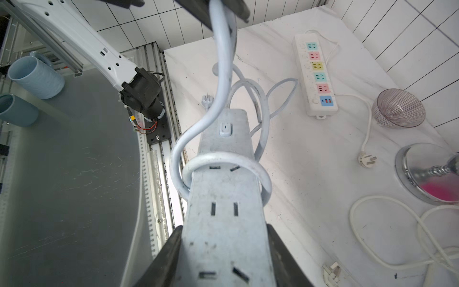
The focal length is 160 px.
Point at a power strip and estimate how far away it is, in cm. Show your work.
Location: (314, 79)
Edges: (299, 79), (327, 73)
Size in pixels = sqrt((327 - 299)**2 + (79 - 73)**2) = 29 px
Real size ~ 8.7 cm
Distance from the camera = focal length * real size / size in pixels = 160 * 8.7 / 29 = 48.0 cm
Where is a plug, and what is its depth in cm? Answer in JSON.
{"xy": [367, 160], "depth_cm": 41.5}
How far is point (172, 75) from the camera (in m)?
0.575
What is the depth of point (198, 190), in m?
0.104
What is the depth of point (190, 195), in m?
0.101
